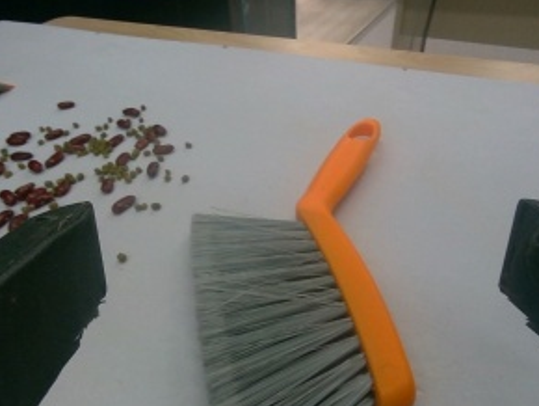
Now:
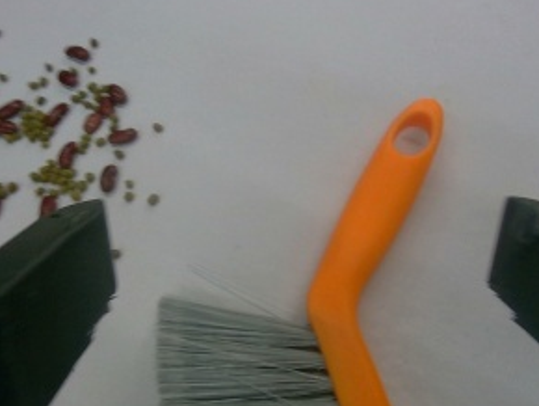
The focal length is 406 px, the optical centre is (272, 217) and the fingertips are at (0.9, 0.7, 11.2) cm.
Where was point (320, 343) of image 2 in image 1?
[309, 227]
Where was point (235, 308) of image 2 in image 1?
[248, 216]
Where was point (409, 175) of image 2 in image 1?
[362, 149]
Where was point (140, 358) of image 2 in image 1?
[178, 251]
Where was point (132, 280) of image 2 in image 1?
[169, 218]
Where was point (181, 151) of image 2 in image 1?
[204, 155]
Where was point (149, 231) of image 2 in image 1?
[182, 194]
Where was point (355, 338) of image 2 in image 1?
[335, 225]
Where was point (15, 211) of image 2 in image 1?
[82, 189]
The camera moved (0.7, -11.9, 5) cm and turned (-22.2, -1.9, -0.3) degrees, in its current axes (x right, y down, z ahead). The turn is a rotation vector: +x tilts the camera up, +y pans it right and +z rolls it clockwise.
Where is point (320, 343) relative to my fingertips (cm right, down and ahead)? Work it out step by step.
In image 1: (309, 227)
Lens distortion: small
With the camera's turn undone = (309, 227) rotated by (22.2, 1.9, 0.3) degrees = (326, 63)
Shift in y = 63 - 343 = -280 px
Pixels from centre = 63 - 217 = -154 px
Depth = (focal length * move down - pixels from centre * move ahead) / shift = (406 * (-11.9) - (-154) * 5) / (-280) = (-4831.4 - (-770)) / (-280) = -4061.4 / (-280) = 14.5 cm
Right of the camera = (x - centre x) * depth / focal length = (320 - 272) * 14.5 / 406 = 1.7 cm
Down from the camera = (y - centre y) * depth / focal length = (343 - 217) * 14.5 / 406 = 4.5 cm
From the fingertips = (right, down, depth) - fingertips = (1.7, 4.5, 14.5) - (0.9, 0.7, 11.2) = (0.8, 3.8, 3.3) cm
Between the fingers? no
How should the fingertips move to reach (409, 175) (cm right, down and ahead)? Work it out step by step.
In image 1: (362, 149)
Lens distortion: small
With the camera's turn undone = (362, 149) rotated by (22.2, 1.9, 0.3) degrees = (393, -35)
Shift in y = -35 - 175 = -210 px
Pixels from centre = -35 - 217 = -252 px
Depth = (focal length * move down - pixels from centre * move ahead) / shift = (406 * (-11.9) - (-252) * 5) / (-210) = (-4831.4 - (-1260)) / (-210) = -3571.4 / (-210) = 17.0 cm
Right of the camera = (x - centre x) * depth / focal length = (409 - 272) * 17.0 / 406 = 5.7 cm
Down from the camera = (y - centre y) * depth / focal length = (175 - 217) * 17.0 / 406 = -1.8 cm
From the fingertips = (right, down, depth) - fingertips = (5.7, -1.8, 17.0) - (0.9, 0.7, 11.2) = (4.8, -2.5, 5.8) cm
Between the fingers? no
